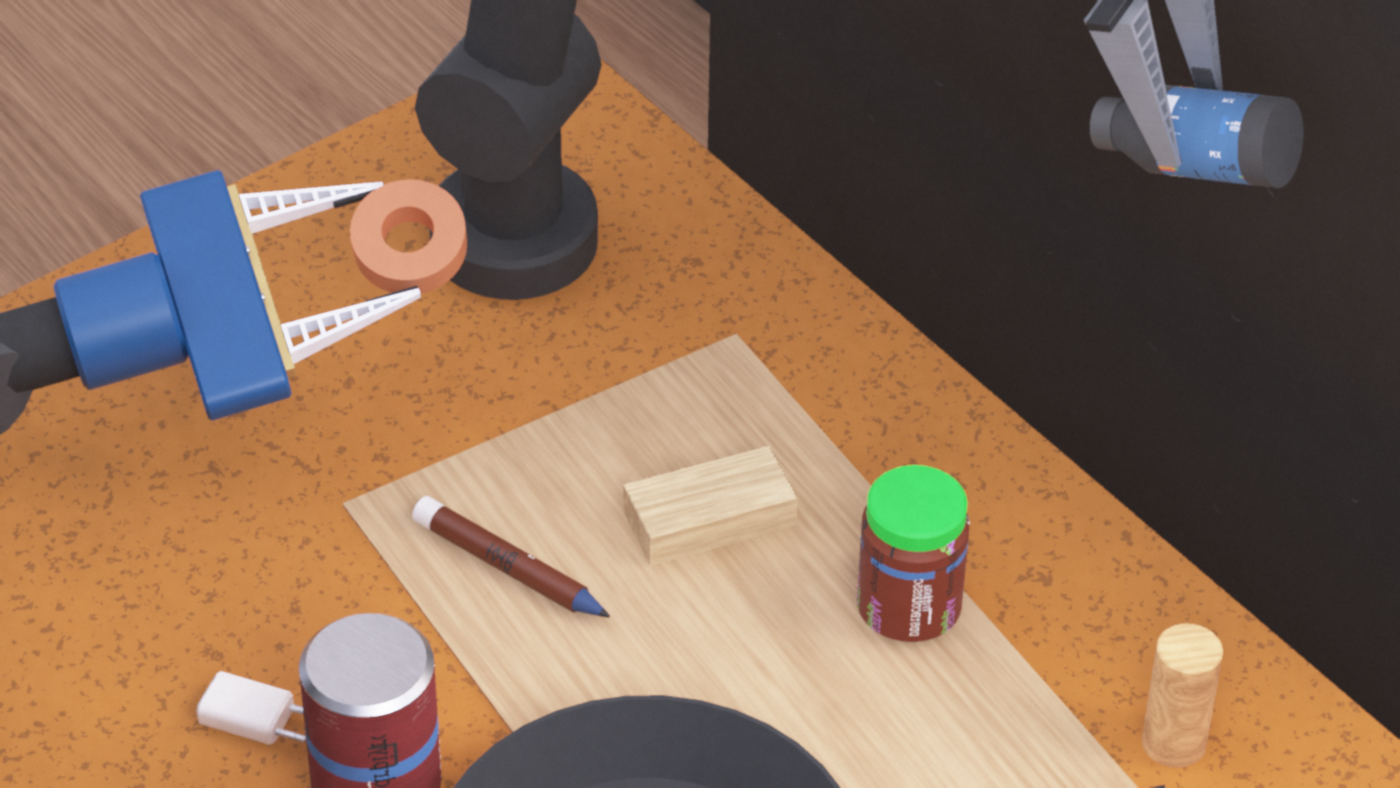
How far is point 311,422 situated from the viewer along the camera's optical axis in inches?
89.11

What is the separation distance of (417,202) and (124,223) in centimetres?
127.3

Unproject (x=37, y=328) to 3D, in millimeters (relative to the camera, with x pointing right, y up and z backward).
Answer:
(-392, 39, -2149)

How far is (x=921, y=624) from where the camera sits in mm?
2122

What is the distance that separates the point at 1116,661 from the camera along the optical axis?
2.13 m

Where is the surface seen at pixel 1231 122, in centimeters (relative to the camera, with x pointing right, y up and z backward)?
(29.2, 14.9, -199.5)

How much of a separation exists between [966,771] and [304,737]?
0.38 metres

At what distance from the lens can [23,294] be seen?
7.678 ft

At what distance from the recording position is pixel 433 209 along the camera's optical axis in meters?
2.20

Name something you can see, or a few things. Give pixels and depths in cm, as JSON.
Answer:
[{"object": "charger", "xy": [248, 709], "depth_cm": 207.9}, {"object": "bottle", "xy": [1212, 135], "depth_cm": 200.1}]

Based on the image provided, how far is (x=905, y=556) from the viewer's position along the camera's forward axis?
208.3cm

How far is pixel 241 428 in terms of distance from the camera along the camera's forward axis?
88.94 inches

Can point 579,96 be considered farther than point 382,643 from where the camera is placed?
Yes

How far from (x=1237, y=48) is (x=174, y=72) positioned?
1639 mm

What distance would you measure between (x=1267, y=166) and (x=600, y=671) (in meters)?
0.49

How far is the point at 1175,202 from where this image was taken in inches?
90.25

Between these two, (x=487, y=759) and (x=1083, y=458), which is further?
(x=1083, y=458)

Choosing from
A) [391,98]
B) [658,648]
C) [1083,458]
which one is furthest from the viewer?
[391,98]
